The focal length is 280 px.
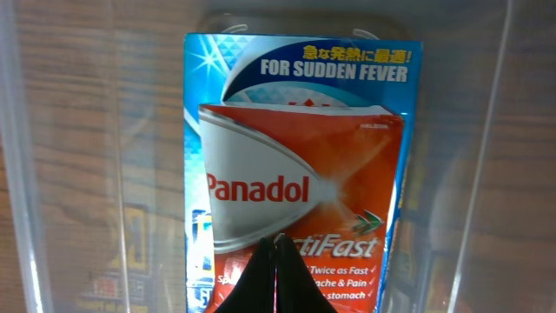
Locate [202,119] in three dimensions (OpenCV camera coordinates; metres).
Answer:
(-0.029, -0.014, 0.113)

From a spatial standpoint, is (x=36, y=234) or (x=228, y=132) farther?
(x=36, y=234)

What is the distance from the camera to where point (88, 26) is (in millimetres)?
154

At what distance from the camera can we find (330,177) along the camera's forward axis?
11.4cm

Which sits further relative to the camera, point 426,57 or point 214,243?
point 426,57

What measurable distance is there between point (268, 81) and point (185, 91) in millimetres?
35

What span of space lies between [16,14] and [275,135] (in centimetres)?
16.6

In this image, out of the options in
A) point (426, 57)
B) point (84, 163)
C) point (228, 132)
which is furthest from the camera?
point (84, 163)

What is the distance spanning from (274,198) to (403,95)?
2.68 inches

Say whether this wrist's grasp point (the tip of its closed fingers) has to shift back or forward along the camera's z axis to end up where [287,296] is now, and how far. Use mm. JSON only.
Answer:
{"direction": "back", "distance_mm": 33}

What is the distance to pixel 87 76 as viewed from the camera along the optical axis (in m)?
0.160

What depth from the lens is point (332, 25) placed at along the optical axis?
146 mm

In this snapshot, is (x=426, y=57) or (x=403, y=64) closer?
(x=403, y=64)

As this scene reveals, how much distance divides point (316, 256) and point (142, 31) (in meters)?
0.146

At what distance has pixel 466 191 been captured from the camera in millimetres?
160

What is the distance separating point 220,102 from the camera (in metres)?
0.114

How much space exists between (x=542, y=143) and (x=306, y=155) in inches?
5.46

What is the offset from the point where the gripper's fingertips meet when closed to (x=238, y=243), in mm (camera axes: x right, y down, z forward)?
(-15, 2, 23)

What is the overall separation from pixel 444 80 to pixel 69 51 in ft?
0.679

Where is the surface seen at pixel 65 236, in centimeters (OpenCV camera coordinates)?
(-13.8, 5.4, 18.3)

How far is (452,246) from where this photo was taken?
168 mm

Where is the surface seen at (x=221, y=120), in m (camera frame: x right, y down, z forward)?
(-0.021, -0.014, 0.112)

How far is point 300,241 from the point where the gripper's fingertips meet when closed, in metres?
0.025

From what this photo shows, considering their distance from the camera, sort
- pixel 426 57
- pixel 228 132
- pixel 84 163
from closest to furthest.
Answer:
pixel 228 132
pixel 426 57
pixel 84 163

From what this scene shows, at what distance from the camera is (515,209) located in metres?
0.160

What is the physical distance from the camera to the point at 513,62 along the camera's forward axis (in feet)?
0.473

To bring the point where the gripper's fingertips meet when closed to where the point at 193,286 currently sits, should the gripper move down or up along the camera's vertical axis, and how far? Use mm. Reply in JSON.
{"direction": "down", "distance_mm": 23}
